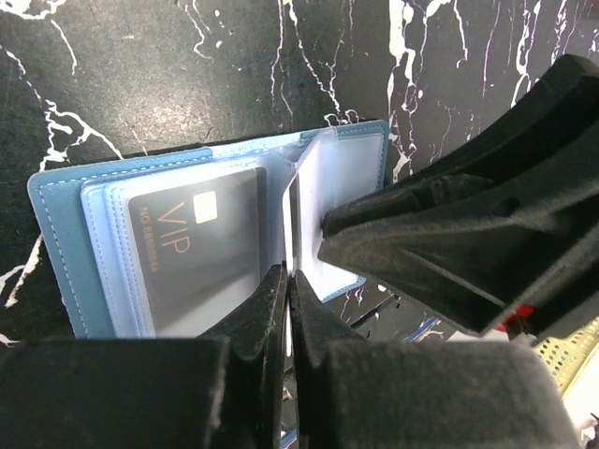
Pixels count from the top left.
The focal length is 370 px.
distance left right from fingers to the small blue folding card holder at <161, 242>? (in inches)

1.8 inches left.

